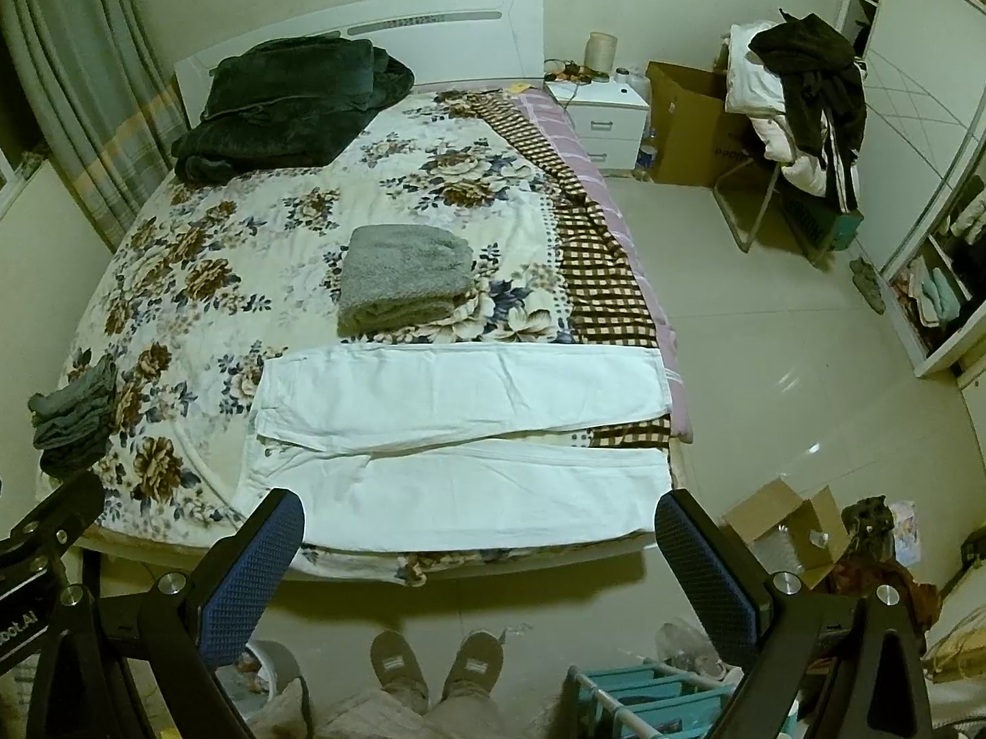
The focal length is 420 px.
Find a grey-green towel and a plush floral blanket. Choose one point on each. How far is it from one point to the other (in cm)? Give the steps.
Grey-green towel: at (404, 275), depth ≈ 86.8 cm
Plush floral blanket: at (222, 278), depth ≈ 102.8 cm
Difference in the image plane ≈ 58.4 cm
Depth difference = 102.8 − 86.8 = 16.0 cm
Total distance = √(difference in the image plane² + depth difference²) = √(58.4² + 16.0²) = 60.6 cm
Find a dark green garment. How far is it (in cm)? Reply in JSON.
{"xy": [294, 100], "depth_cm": 126.0}
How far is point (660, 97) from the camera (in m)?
1.680
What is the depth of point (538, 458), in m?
0.782
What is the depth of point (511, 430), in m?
0.797
